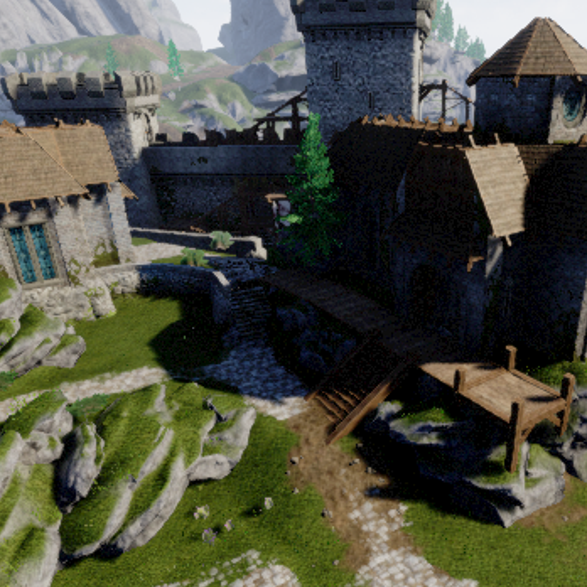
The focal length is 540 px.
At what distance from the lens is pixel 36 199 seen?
109ft

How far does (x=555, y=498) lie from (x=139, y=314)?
26869mm

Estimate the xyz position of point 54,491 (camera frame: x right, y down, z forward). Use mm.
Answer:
(-8930, 7600, 21489)

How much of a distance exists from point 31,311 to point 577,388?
90.9 feet

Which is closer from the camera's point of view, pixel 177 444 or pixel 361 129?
pixel 177 444

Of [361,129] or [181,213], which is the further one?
[181,213]

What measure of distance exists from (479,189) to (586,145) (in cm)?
503

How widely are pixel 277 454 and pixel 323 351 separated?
6.26 m

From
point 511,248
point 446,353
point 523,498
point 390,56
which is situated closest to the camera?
point 523,498

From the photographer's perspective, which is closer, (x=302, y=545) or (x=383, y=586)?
(x=383, y=586)

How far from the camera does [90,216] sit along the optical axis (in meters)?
37.8

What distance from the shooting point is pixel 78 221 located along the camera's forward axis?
34657 millimetres

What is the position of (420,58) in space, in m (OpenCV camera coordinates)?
(11.92, -21.52, 49.88)

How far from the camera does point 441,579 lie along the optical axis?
17.7 metres

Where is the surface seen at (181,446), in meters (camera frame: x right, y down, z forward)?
(-4.52, 6.36, 22.77)

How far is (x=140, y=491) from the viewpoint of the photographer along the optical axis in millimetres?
21128

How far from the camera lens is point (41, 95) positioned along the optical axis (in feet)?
179

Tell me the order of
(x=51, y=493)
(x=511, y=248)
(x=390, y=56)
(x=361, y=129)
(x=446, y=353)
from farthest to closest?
1. (x=390, y=56)
2. (x=361, y=129)
3. (x=446, y=353)
4. (x=511, y=248)
5. (x=51, y=493)

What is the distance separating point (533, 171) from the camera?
22.8 metres

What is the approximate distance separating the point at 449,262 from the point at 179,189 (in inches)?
1669

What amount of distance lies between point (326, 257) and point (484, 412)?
16.3 m

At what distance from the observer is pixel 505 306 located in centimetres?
2361

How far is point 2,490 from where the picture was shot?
777 inches
